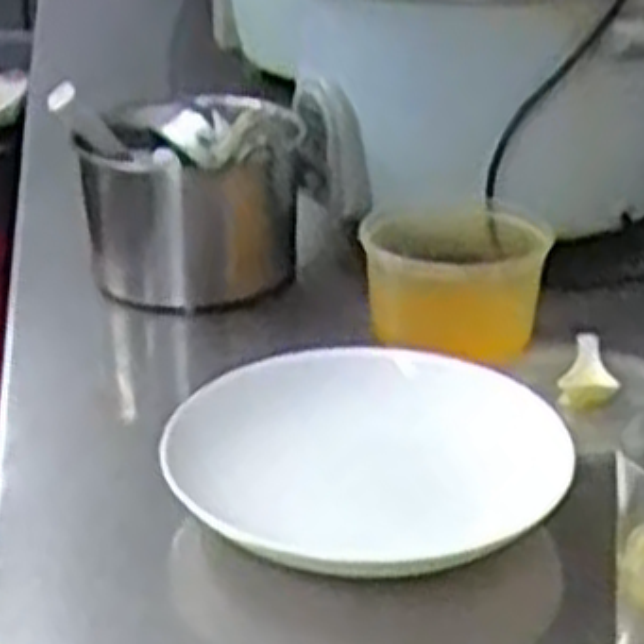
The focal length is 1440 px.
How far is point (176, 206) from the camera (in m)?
1.18
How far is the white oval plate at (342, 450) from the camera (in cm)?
93.3
